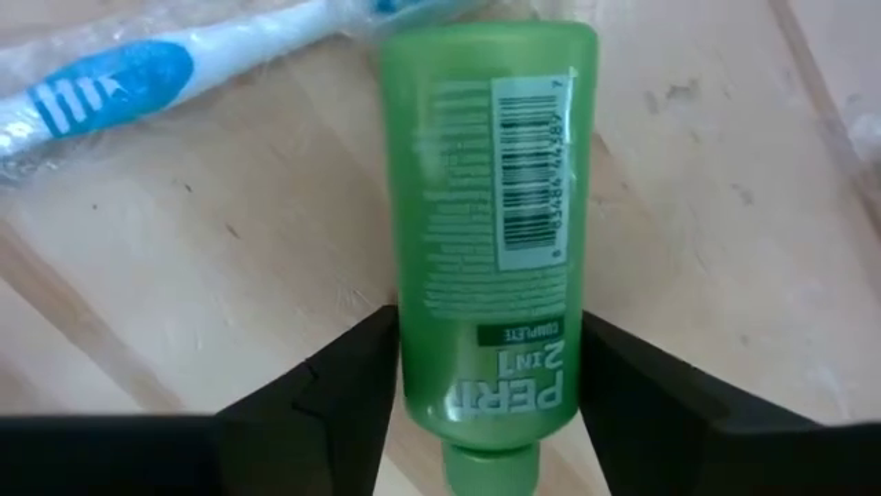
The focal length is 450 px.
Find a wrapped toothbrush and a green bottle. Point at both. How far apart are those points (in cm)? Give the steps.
Wrapped toothbrush: pixel (138, 69), depth ≈ 8.0 cm
Green bottle: pixel (490, 219), depth ≈ 7.7 cm
Difference across the image ≈ 6.9 cm
Depth difference = 8.0 - 7.7 = 0.3 cm
Total distance = sqrt(difference across the image^2 + depth difference^2) = sqrt(6.9^2 + 0.3^2) = 6.9 cm
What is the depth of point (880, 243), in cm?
9.8
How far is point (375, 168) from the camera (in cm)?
9.4
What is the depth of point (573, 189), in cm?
7.9
